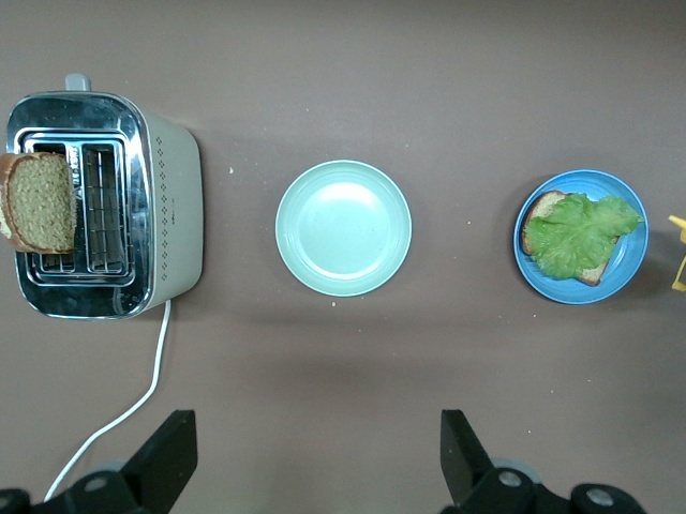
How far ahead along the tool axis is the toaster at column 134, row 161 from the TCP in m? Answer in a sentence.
Only counting the approach direction, the toaster is forward of the fingertip plane by 0.293 m.
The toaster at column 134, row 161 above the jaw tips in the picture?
Yes.
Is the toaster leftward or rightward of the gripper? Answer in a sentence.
The side of the gripper that the toaster is on is the left.
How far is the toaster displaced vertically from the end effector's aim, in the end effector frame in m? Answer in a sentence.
According to the wrist camera, the toaster sits relative to the claw's center line at 0.145 m up.
